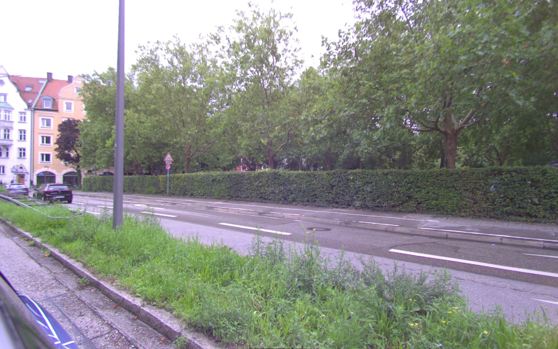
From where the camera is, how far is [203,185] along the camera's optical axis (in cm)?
2157

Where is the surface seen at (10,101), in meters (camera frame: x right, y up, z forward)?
(-52.94, 14.01, 58.03)

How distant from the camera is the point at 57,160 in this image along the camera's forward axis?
60.3m

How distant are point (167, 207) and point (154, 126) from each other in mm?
12586

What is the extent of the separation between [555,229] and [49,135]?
7556cm

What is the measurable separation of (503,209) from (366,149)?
84.9 feet

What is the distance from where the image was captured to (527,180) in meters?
9.71

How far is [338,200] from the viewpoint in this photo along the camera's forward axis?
47.1 ft

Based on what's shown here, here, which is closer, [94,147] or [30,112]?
[94,147]

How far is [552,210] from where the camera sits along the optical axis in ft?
30.8

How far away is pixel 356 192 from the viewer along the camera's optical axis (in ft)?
45.2

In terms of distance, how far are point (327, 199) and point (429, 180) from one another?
4841 mm

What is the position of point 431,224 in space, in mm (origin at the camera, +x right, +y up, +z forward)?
(5095, -1624, 9428)

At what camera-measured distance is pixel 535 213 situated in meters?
9.75

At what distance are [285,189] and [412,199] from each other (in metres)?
6.74

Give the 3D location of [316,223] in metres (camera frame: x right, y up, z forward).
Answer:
(1.57, -1.83, 10.86)

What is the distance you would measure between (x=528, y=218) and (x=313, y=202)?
8.61 metres

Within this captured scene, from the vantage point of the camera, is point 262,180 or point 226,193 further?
point 226,193

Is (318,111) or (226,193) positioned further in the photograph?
(226,193)

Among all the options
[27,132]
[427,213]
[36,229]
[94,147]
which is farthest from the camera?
[27,132]

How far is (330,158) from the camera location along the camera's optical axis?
4963cm

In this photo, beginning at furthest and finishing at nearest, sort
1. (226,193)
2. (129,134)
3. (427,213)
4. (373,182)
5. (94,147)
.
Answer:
(94,147)
(129,134)
(226,193)
(373,182)
(427,213)

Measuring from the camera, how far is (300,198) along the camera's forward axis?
51.9 ft
